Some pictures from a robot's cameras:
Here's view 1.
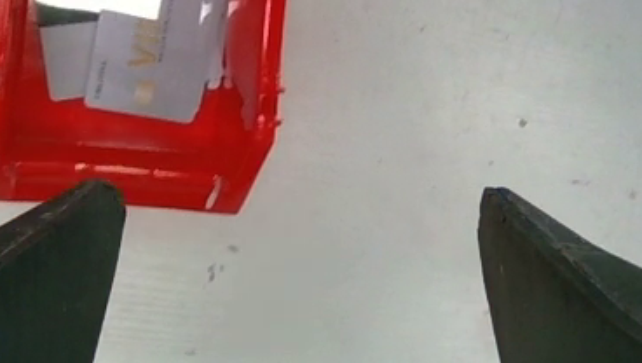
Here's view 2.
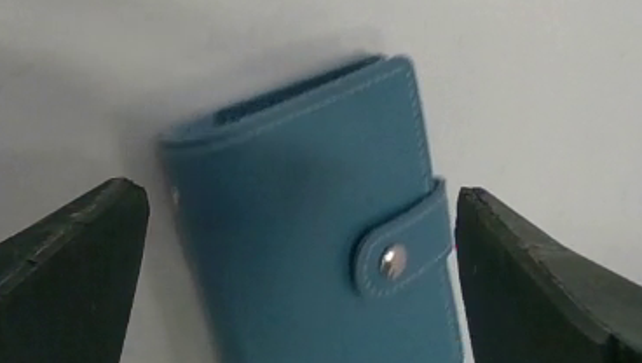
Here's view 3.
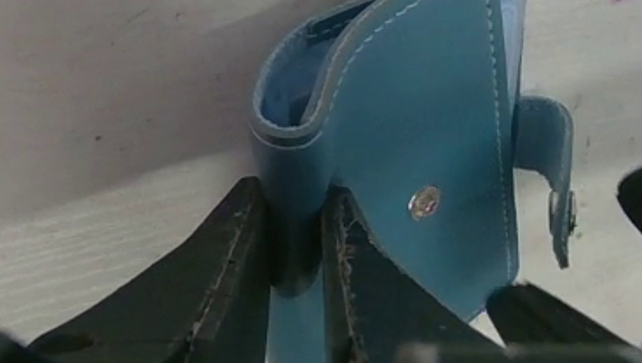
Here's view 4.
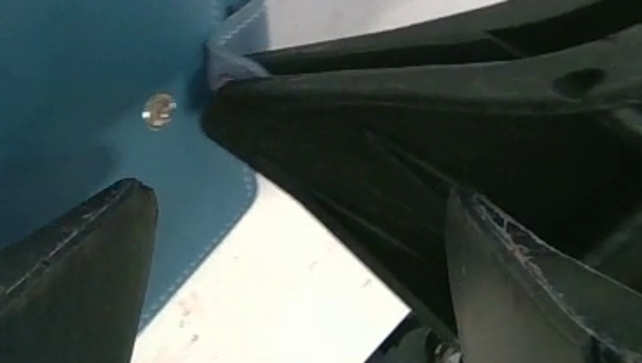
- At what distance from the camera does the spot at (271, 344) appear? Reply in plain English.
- 28.6 cm.
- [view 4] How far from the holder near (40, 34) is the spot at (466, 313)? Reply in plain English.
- 8.8 cm or so.
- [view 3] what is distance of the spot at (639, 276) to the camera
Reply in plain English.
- That's 27.1 cm.
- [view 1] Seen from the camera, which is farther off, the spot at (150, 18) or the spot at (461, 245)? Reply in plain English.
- The spot at (461, 245) lies farther out.
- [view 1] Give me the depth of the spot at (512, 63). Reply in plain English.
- Approximately 44.4 cm.
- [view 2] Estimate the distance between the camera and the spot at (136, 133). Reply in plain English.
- Maybe 18.3 cm.
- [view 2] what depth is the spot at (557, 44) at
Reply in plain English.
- Looks like 27.2 cm.
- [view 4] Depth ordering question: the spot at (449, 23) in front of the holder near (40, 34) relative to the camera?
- nope
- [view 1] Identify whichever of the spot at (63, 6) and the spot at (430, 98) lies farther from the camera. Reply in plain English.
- The spot at (430, 98) is more distant.
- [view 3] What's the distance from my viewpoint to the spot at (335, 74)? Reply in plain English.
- 12.7 cm from the camera.
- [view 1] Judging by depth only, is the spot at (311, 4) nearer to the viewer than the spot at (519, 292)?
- nope
